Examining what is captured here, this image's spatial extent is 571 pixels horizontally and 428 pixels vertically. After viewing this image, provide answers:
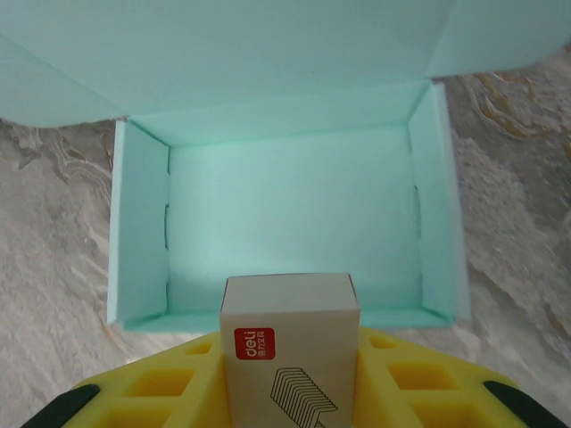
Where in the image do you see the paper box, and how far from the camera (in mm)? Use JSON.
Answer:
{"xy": [295, 204], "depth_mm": 195}

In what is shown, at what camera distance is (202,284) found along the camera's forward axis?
0.648 ft

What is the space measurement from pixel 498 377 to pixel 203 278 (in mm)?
159

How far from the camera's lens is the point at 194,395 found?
0.06m

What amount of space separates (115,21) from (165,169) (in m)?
0.11

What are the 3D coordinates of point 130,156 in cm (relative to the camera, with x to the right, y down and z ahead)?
(-8.0, -3.0, 17.7)

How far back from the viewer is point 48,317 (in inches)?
8.33

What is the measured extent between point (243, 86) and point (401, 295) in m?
0.13

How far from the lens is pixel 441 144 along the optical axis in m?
0.15

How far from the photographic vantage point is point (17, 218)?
22.6cm

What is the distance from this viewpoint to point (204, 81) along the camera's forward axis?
14.3cm

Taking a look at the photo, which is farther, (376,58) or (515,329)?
(515,329)

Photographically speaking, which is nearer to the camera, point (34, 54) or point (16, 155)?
point (34, 54)

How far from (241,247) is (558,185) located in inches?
6.56

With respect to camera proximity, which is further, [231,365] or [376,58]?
[376,58]

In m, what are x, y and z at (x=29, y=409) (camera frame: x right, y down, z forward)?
(-0.152, 0.116, 0.205)

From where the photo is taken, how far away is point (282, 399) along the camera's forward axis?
0.08 metres

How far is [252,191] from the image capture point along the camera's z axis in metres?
0.20
